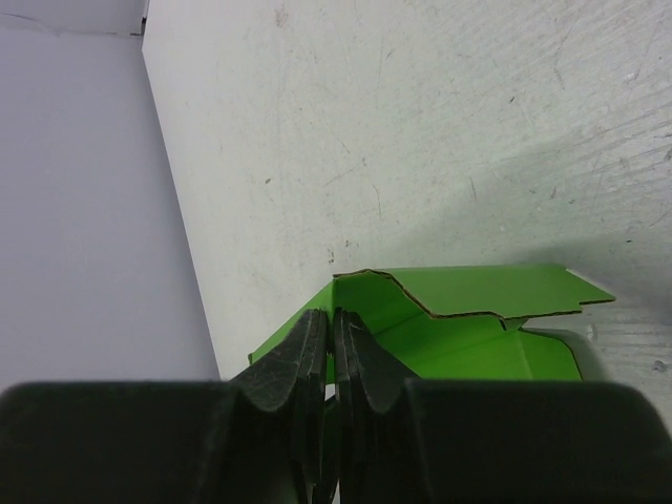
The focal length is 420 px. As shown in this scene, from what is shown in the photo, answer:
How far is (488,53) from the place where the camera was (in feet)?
0.52

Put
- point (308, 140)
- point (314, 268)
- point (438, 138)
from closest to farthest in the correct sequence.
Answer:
point (438, 138) → point (308, 140) → point (314, 268)

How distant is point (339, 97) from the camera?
0.814 ft

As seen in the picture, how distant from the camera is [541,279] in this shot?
0.14 metres

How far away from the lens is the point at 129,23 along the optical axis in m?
0.71

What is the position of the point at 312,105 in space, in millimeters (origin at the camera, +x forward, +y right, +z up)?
(276, -14, 97)

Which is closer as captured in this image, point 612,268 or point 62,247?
point 612,268

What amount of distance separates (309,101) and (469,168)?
0.14 m

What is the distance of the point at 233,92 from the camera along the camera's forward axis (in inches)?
15.54

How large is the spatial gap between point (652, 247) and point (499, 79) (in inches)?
3.14

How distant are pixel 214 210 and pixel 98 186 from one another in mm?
296

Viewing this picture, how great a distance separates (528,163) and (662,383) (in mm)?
84

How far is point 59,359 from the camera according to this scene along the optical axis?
2.085 ft

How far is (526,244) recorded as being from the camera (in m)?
0.16

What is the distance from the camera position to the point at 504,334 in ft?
0.59

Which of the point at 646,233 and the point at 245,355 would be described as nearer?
the point at 646,233

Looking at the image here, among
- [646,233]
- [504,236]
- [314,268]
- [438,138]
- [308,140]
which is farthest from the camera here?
[314,268]

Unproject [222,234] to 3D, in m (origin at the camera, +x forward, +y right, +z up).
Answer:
(0.520, -0.140, 0.020)

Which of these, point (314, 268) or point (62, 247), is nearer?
point (314, 268)

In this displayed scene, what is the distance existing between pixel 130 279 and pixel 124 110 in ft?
0.97

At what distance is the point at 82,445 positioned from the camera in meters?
0.03

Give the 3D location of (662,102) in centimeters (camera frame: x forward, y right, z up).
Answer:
(11.5, 9.3, 4.2)

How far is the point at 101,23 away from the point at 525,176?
2.613 feet
